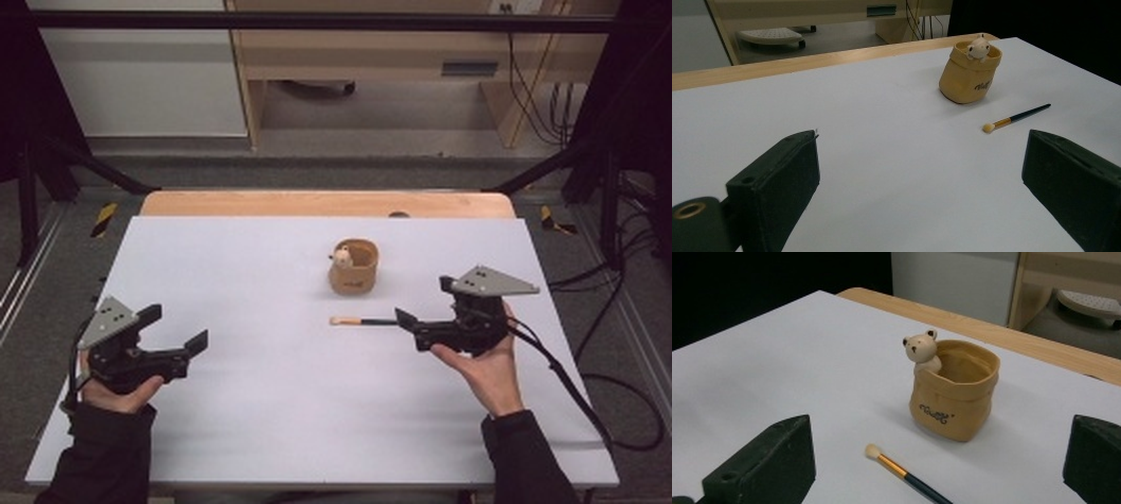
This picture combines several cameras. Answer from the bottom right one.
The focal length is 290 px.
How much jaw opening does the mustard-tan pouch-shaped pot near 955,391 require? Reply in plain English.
The mustard-tan pouch-shaped pot near 955,391 measures 0.072 m across.
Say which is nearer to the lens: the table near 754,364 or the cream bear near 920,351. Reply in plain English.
Out of the table near 754,364 and the cream bear near 920,351, closest to the camera is the cream bear.
